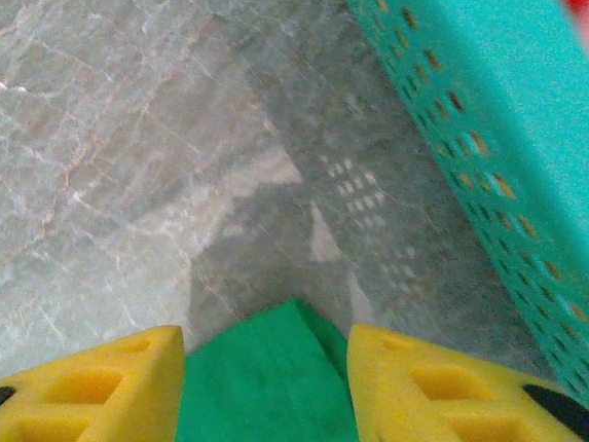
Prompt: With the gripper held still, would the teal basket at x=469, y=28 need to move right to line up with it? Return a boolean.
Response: false

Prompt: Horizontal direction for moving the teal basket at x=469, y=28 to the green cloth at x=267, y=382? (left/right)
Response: left

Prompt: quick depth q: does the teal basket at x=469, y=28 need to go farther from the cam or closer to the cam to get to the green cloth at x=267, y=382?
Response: farther

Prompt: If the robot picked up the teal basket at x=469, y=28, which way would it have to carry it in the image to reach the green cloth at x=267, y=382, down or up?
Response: down

